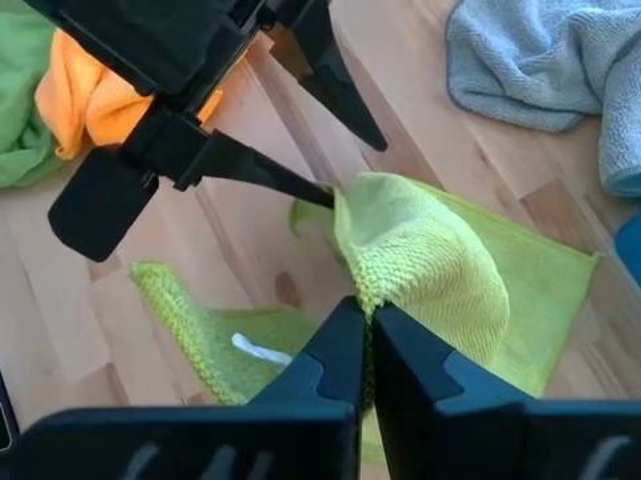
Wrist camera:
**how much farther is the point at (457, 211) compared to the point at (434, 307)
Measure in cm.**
22.7 cm

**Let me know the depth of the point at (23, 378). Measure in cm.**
36.7 cm

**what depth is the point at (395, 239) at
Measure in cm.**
11.9 cm

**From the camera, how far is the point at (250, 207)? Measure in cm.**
37.7 cm

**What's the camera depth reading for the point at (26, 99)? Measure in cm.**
39.8 cm

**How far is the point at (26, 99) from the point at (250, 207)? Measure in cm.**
23.6 cm

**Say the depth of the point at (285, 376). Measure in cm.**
6.5 cm

